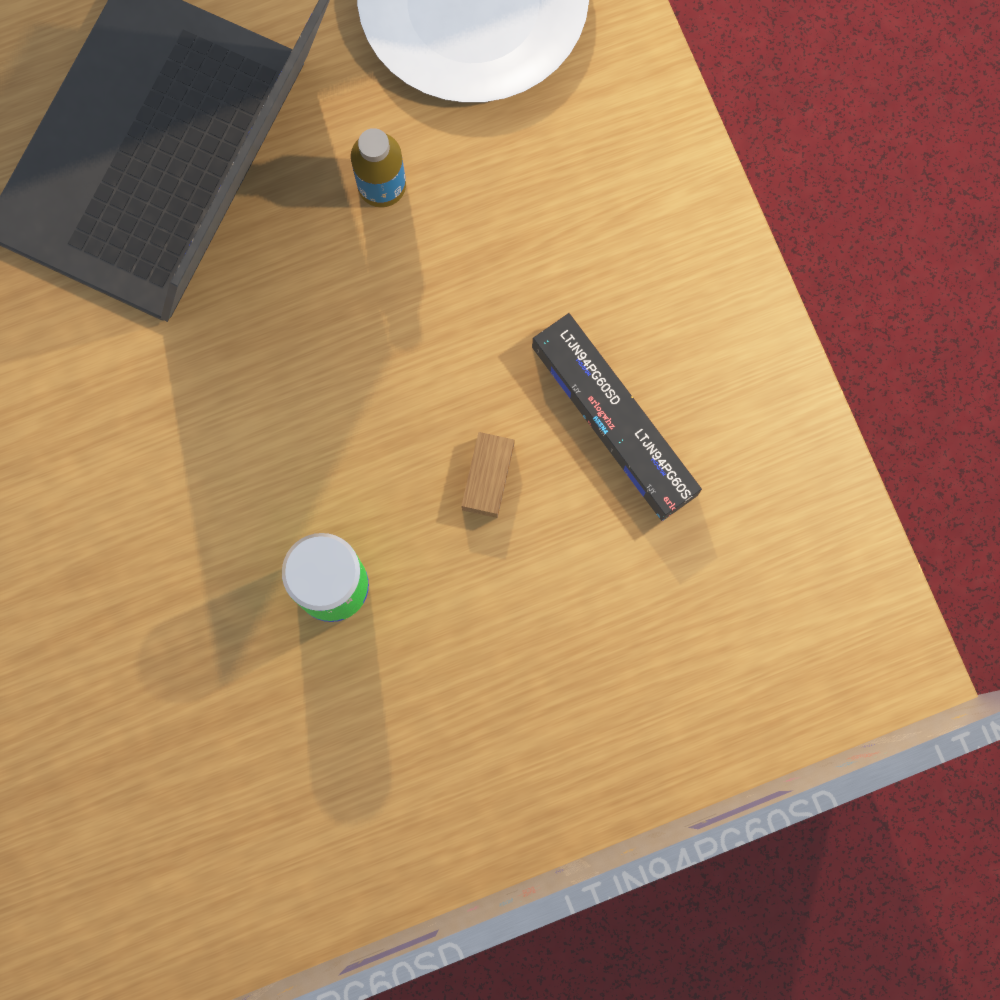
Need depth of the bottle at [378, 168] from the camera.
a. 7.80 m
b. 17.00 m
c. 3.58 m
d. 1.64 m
d
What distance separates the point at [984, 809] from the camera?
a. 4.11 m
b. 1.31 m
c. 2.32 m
c
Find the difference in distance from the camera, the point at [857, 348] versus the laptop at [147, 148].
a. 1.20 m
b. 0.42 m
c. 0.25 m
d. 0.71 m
d
